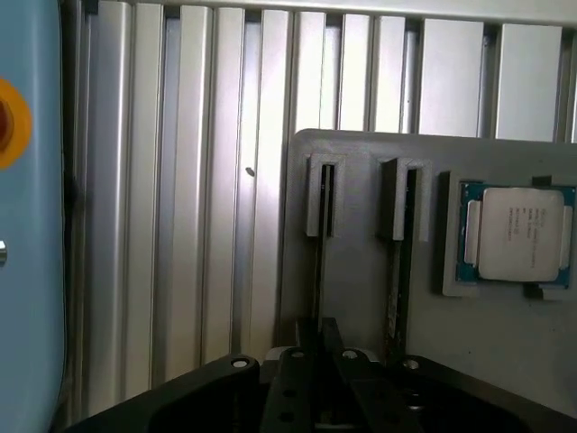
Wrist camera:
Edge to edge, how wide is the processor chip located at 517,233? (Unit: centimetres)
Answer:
approx. 5.0 centimetres
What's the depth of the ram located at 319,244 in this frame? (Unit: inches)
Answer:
approx. 6.3 inches
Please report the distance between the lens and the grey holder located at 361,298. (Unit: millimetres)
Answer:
approx. 172 millimetres
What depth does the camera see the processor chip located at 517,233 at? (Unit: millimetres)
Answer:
approx. 157 millimetres
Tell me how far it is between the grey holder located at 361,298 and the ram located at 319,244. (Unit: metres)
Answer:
approx. 0.036 metres
